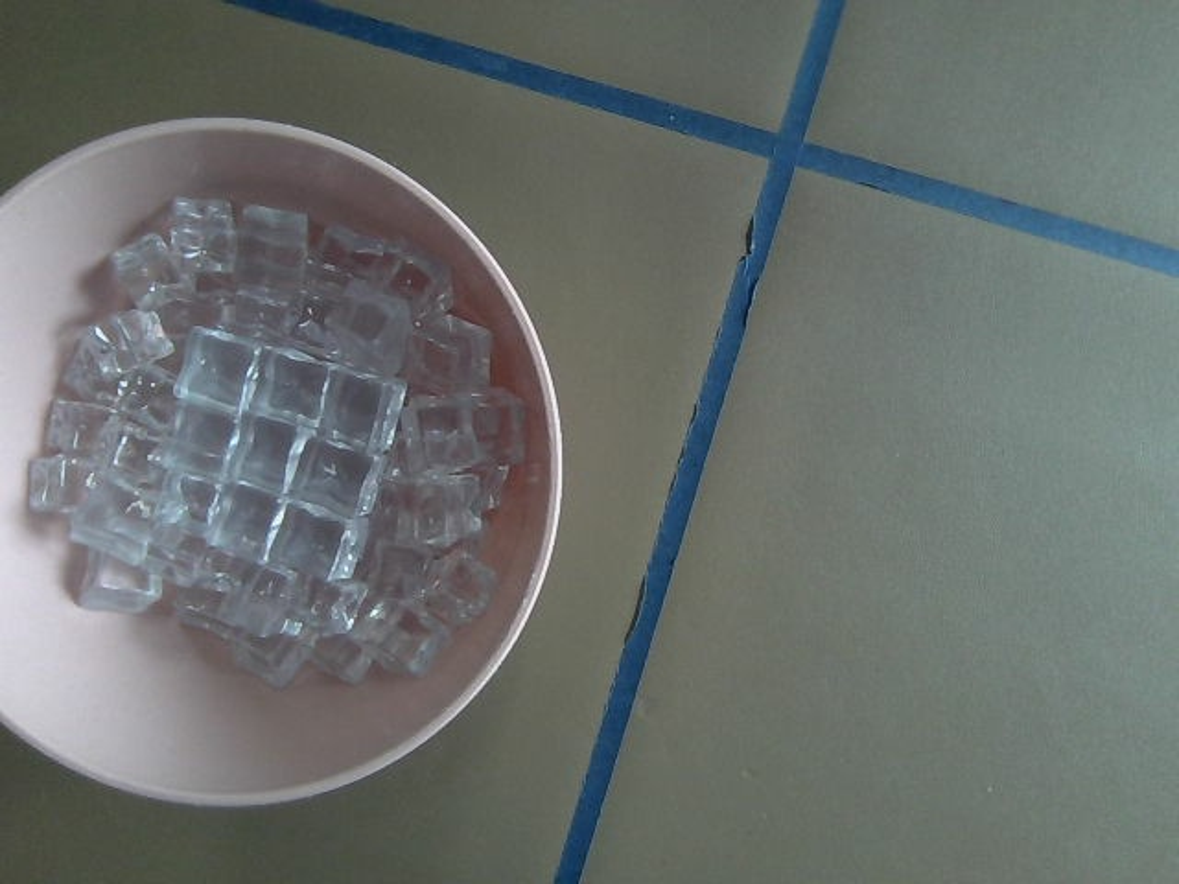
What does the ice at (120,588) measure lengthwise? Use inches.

1.1 in

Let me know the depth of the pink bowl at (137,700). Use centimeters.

28.8 cm

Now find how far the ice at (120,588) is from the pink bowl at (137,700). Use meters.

0.040 m

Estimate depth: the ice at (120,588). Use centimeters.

29.9 cm

